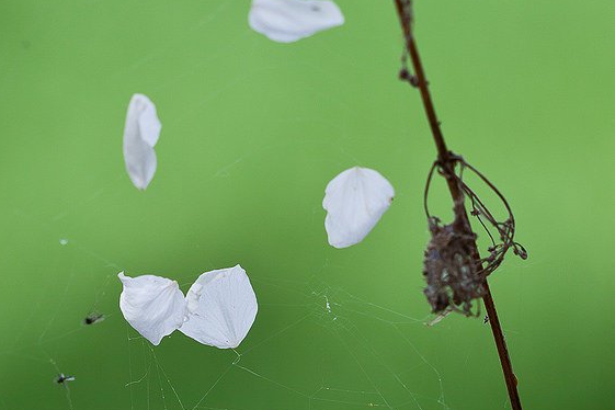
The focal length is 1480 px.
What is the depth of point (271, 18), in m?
0.219
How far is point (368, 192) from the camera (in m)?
0.252
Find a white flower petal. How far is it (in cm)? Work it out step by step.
Pixel: (291, 14)
Opposite edges: (249, 12), (343, 19)
Apparent span = √((343 − 249)² + (19 − 12)²) = 94 px
Actual span ≈ 1.4 cm
Distance from the camera = focal length × actual span ÷ apparent span = 1480 × 1.4 ÷ 94 = 22.0 cm
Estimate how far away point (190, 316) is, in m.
0.272
